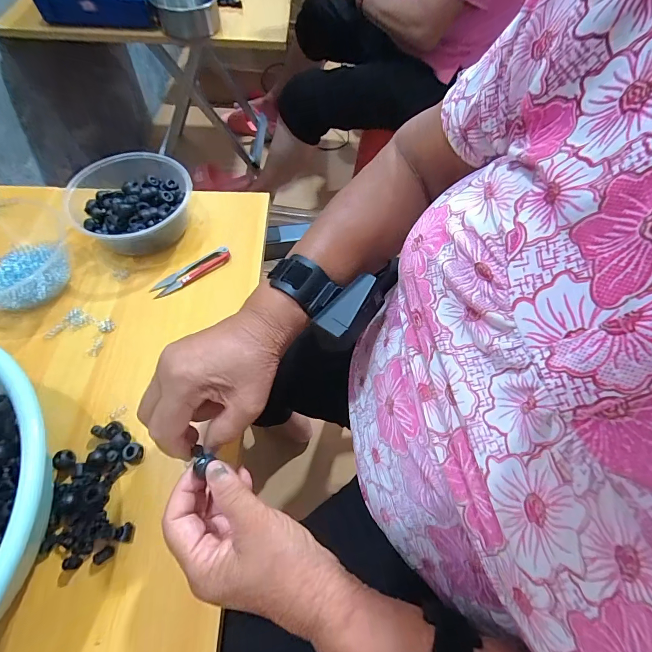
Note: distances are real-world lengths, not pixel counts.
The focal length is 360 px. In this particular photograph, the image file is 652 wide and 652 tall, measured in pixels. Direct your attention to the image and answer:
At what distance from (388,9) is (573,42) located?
82.2 centimetres

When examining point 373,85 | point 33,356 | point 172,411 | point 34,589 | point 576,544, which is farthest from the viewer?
point 373,85

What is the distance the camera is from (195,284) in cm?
43.6

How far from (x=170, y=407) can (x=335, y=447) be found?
0.64 m

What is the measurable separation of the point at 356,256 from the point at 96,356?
296mm

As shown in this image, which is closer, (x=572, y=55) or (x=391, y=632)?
(x=572, y=55)

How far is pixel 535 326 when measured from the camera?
168 mm

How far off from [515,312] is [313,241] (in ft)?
0.61

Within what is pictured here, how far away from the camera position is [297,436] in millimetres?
790

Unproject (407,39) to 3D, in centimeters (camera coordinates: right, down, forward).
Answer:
(18.1, -63.9, 80.3)

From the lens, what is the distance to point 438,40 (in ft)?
2.62

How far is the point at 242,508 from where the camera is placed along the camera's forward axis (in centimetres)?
24.2

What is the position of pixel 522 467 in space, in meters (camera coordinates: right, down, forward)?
(0.093, 0.067, 0.170)

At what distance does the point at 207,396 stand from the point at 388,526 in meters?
0.18

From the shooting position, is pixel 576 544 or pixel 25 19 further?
pixel 25 19

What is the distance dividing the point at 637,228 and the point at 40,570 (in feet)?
1.50

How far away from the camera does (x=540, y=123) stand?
19.1 cm

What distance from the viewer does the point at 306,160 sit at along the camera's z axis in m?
1.17

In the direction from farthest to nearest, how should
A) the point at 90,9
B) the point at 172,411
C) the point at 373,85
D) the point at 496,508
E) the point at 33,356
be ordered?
1. the point at 373,85
2. the point at 90,9
3. the point at 33,356
4. the point at 172,411
5. the point at 496,508

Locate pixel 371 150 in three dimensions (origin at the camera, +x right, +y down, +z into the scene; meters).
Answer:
(0.125, -0.487, 0.999)

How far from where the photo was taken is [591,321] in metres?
0.15

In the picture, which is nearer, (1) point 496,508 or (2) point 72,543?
(1) point 496,508

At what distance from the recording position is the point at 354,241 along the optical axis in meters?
0.31
